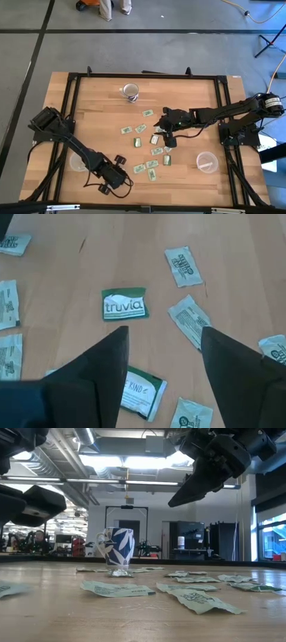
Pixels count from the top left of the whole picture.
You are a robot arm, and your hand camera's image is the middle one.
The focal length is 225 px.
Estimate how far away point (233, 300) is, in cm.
26.9
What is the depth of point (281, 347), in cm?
24.1
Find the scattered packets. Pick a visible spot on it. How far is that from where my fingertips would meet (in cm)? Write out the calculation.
Where the fingertips would meet: at (165, 341), depth ≈ 10.9 cm
Scattered packets: at (124, 304), depth ≈ 25.7 cm
Forward = object depth - fingertip depth = 25.7 - 10.9 = 14.8 cm
Right of the fingertips ≈ -3.2 cm
Down from the fingertips ≈ -1.7 cm
Straight-line distance = √(forward² + right² + down²) = √(14.8² + (-3.2)² + (-1.7)²) = 15.2 cm
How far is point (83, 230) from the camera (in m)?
0.32
